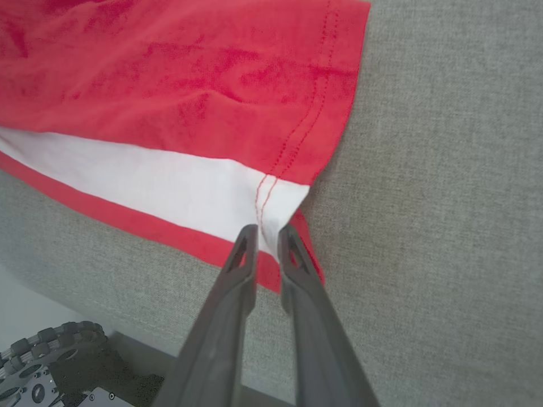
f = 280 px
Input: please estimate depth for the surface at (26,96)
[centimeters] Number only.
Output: 18.0
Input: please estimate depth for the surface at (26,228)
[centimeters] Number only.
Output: 18.3
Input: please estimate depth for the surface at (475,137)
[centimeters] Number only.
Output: 10.8
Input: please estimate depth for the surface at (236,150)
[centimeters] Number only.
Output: 13.4
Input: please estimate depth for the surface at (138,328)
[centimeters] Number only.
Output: 16.1
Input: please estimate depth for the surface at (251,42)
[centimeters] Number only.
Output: 13.6
